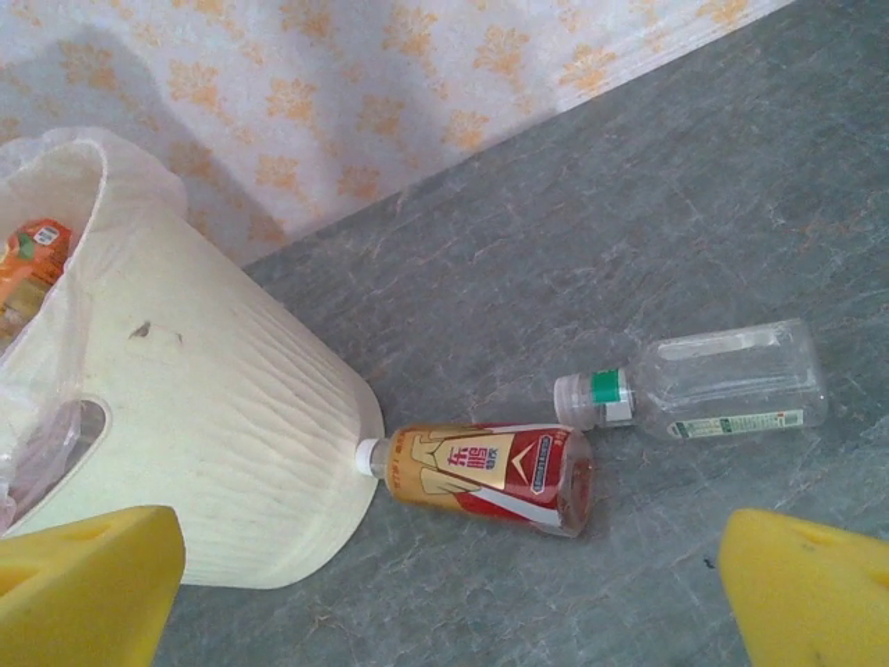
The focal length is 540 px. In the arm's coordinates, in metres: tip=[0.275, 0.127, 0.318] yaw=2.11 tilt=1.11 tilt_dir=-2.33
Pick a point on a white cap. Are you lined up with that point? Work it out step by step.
White cap: at (366, 448)
Where the gripper would land if lowered vertically: (699, 642)
Error right in the image: about -0.215 m
Error up in the image: about 0.141 m
Image right, in the arm's axes = (cos(yaw), sin(yaw)) = (cos(2.11), sin(2.11)) = (-0.513, 0.858)
Image up, in the arm's axes = (-sin(yaw), cos(yaw)) = (-0.858, -0.513)
Move = error right * image right + error up * image up = -0.215 * (-0.513, 0.858) + 0.141 * (-0.858, -0.513) = (-0.011, -0.257) m
Goal = tip + move = (0.275, 0.127) + (-0.011, -0.257) = (0.264, -0.130) m
Length of the move = sqrt((-0.011)^2 + (-0.257)^2) = 0.257 m
Lined up (within 0.02 m)? 0.257 >= 0.02, so no
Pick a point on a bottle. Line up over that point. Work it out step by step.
Bottle: at (739, 381)
Where the gripper would land if lowered vertically: (699, 642)
Error right in the image: about 0.060 m
Error up in the image: about 0.132 m
Image right, in the arm's axes = (cos(yaw), sin(yaw)) = (cos(2.11), sin(2.11)) = (-0.513, 0.858)
Image up, in the arm's axes = (-sin(yaw), cos(yaw)) = (-0.858, -0.513)
Move = error right * image right + error up * image up = 0.060 * (-0.513, 0.858) + 0.132 * (-0.858, -0.513) = (-0.144, -0.016) m
Goal = tip + move = (0.275, 0.127) + (-0.144, -0.016) = (0.131, 0.111) m
Length of the move = sqrt((-0.144)^2 + (-0.016)^2) = 0.145 m
Lined up before moving (within 0.02 m)? 0.145 >= 0.02, so no
